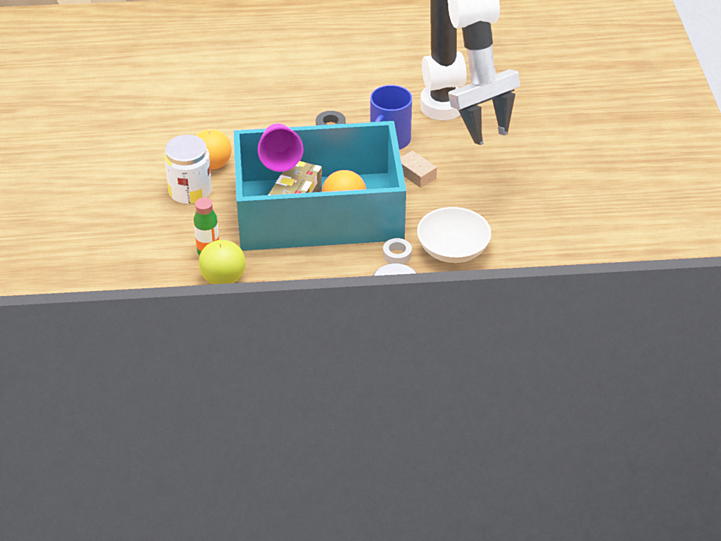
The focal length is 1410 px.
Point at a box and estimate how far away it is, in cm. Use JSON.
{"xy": [417, 169], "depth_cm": 267.9}
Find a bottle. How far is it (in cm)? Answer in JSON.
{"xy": [205, 224], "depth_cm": 249.0}
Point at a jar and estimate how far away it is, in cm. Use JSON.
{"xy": [188, 169], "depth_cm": 258.6}
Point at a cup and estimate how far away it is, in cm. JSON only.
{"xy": [279, 148], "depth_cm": 262.2}
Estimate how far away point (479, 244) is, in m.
2.55
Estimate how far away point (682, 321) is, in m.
2.12
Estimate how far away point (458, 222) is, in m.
2.59
